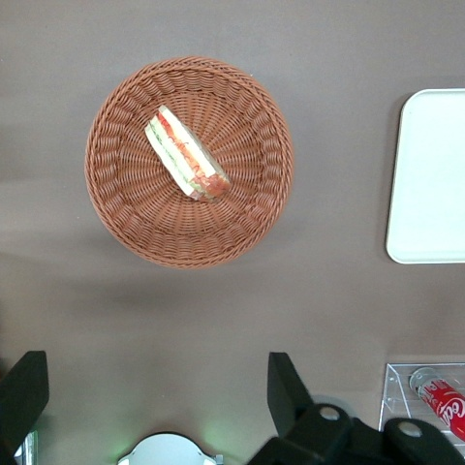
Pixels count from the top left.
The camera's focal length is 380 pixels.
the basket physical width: 291 mm.
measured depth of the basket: 579 mm.
